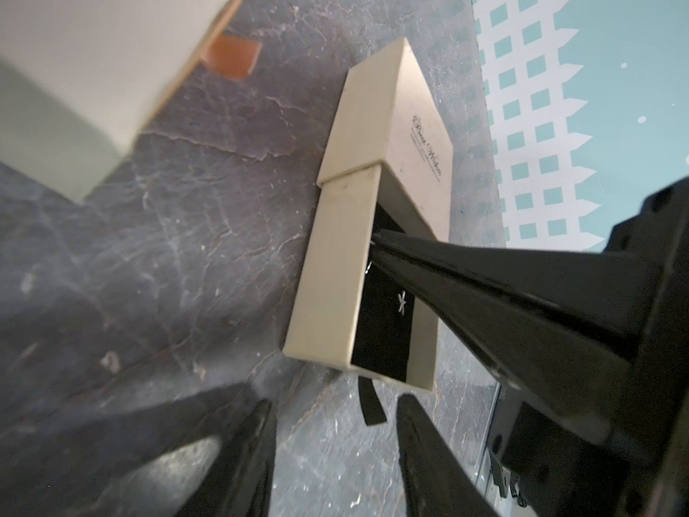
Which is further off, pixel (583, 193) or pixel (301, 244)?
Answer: pixel (583, 193)
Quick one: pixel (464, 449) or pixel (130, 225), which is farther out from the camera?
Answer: pixel (464, 449)
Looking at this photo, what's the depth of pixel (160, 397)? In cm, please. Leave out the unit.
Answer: 7
